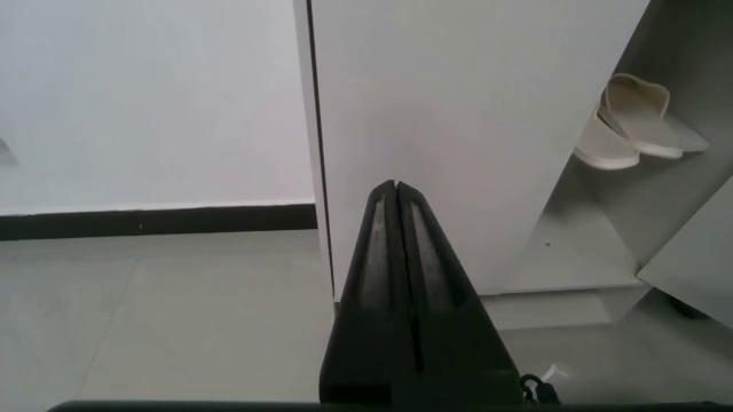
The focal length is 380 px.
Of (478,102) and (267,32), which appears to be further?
(267,32)

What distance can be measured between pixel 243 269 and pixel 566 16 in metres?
0.657

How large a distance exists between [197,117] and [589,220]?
2.268 ft

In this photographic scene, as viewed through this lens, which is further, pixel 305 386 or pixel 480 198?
pixel 305 386

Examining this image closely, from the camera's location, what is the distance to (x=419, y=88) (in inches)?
11.85

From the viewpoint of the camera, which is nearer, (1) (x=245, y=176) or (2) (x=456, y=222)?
(2) (x=456, y=222)

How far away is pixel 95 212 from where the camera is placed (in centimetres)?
74.1

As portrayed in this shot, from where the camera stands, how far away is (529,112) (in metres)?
0.326

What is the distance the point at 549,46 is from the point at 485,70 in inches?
1.93

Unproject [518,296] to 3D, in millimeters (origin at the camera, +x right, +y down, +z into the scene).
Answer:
(281, 158, 696)

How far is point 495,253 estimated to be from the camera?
472 millimetres

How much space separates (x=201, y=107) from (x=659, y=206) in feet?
2.343

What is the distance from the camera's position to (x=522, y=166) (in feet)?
1.218

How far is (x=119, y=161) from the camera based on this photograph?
0.669 m

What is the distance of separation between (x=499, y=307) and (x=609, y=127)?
0.351 meters

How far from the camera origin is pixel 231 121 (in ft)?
2.054

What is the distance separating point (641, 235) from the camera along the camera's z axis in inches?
23.13

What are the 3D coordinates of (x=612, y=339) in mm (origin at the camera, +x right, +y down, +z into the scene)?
(439, 228, 669)

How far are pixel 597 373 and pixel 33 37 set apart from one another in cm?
99.2

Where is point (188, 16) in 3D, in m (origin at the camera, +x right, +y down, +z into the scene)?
(-0.241, -0.265, 0.510)

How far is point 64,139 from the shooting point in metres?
0.630
